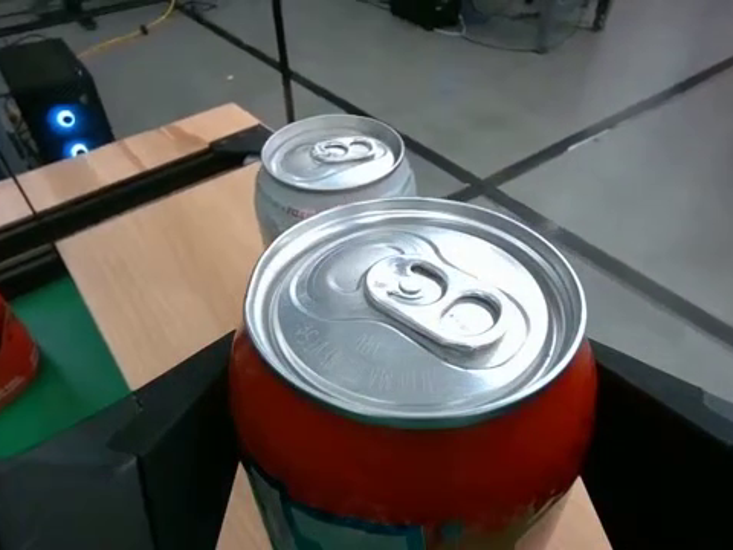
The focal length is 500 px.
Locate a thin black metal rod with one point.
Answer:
(283, 61)

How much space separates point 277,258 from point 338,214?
0.01 m

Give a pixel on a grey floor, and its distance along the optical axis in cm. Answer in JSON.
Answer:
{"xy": [613, 138], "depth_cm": 201.7}

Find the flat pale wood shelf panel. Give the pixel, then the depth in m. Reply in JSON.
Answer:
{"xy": [162, 243], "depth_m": 0.333}

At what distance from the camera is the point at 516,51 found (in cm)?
272.3

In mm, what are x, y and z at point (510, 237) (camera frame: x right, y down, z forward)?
(26, -7, 90)

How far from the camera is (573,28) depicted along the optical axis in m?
2.91

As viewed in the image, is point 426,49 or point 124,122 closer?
point 124,122

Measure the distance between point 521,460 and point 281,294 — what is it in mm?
43

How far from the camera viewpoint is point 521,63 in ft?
8.53

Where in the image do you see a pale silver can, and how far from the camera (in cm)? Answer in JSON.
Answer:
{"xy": [332, 158], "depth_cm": 17.7}

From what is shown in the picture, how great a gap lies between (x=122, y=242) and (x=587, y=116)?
224.0cm

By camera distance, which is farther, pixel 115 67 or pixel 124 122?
pixel 115 67

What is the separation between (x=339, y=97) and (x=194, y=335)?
7.523ft

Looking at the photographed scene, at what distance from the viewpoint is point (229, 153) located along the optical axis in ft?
1.53

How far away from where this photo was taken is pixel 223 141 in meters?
0.48

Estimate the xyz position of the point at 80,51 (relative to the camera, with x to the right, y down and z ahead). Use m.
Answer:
(-1.727, -1.349, 2.958)

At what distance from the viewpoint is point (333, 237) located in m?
0.09

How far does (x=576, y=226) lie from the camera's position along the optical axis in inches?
64.17

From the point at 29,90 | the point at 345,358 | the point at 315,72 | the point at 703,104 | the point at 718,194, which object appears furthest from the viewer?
the point at 315,72

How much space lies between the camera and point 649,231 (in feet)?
5.24
